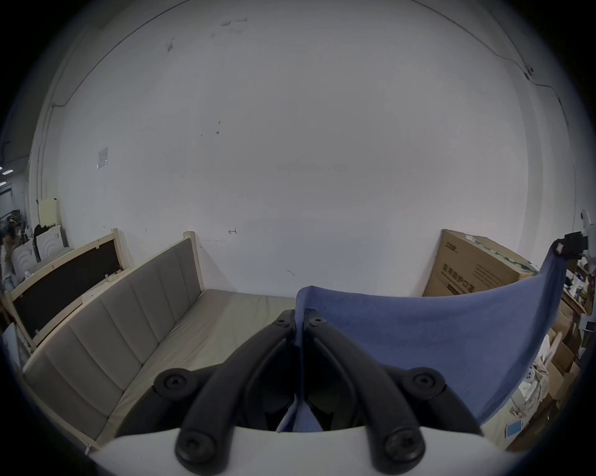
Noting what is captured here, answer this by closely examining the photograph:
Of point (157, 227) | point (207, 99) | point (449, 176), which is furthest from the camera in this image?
point (157, 227)

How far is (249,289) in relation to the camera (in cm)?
103.8

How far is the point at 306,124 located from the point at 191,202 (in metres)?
0.758

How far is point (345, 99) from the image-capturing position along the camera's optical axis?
688 millimetres

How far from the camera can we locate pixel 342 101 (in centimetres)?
69.2

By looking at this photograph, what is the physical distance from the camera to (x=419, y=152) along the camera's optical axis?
29.23 inches

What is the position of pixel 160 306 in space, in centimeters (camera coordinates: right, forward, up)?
(-62.9, 60.5, -31.0)

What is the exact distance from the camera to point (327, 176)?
2.691ft

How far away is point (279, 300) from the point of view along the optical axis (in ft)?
3.227

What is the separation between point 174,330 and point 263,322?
0.465 meters

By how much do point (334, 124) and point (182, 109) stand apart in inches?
35.00

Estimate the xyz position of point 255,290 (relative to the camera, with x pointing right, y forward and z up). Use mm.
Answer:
(-263, 1036, -317)

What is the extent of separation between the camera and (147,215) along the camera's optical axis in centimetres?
91.5

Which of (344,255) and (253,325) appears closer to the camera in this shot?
(253,325)

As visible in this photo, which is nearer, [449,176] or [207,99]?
[207,99]

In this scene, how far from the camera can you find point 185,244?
2.782 ft

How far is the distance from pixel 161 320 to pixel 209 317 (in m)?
0.262

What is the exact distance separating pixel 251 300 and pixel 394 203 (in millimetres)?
965

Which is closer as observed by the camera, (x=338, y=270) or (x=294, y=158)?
(x=294, y=158)

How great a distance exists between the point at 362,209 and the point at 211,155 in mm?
846

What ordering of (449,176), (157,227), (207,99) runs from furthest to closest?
(157,227)
(449,176)
(207,99)

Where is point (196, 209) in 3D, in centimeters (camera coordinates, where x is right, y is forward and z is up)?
(-58.2, 89.4, 17.1)

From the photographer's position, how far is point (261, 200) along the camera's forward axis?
869mm
